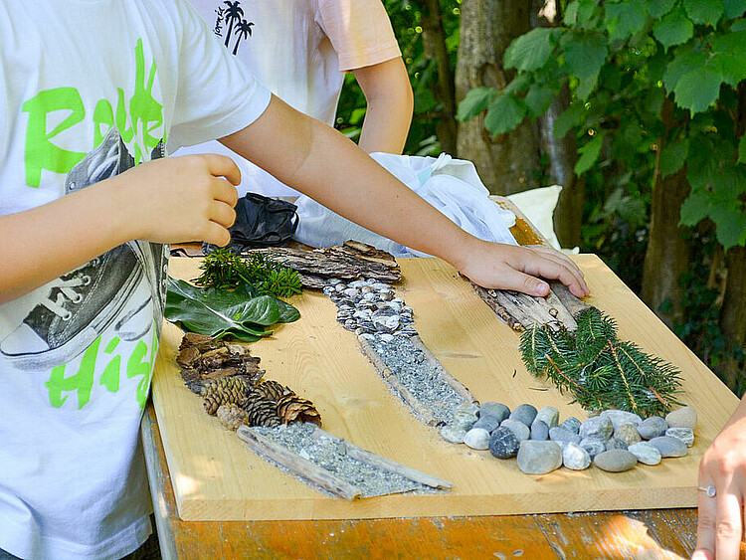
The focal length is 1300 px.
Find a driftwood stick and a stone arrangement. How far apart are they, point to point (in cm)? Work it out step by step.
Driftwood stick: pixel (384, 463), depth ≈ 141.1 cm
Stone arrangement: pixel (572, 436), depth ≈ 146.3 cm
Gap in the image plane ≈ 21.3 cm
Depth gap = 146.3 − 141.1 = 5.2 cm
Distance = √(gap in the image plane² + depth gap²) = √(21.3² + 5.2²) = 21.9 cm
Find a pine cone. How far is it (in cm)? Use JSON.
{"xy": [224, 393], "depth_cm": 150.7}
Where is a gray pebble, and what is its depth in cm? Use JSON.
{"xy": [615, 461], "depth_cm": 141.8}
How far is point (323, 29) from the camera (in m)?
2.425
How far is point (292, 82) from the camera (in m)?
2.454
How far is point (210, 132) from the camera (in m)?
1.733
